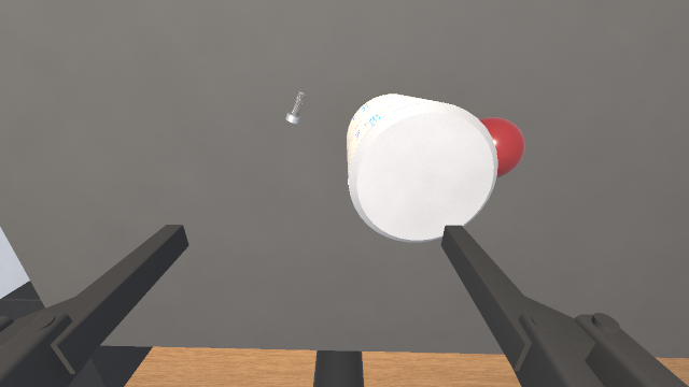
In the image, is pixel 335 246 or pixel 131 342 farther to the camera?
pixel 131 342

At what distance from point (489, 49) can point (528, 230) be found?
0.585ft

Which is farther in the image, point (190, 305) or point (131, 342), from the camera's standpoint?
point (131, 342)

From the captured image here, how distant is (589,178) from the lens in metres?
0.242

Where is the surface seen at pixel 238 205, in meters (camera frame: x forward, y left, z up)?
(0.253, 0.103, -0.012)

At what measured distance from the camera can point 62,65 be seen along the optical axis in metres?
0.204

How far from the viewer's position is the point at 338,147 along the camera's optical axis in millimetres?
230

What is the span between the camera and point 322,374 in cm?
44.2

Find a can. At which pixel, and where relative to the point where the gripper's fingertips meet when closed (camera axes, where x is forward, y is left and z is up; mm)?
(418,167), offset (16, -47, 30)

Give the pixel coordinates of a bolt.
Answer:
[296, 110]

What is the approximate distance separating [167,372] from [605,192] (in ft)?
6.975

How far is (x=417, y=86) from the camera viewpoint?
0.211 metres

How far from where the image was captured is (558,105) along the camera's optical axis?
0.712 feet

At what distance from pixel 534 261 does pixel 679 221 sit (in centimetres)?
14.1

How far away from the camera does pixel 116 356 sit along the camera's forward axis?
116.9 centimetres

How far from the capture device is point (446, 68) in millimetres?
206

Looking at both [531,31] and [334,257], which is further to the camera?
[334,257]

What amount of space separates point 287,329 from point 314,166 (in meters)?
0.213

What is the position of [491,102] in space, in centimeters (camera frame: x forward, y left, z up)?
(21.6, -12.2, 7.6)
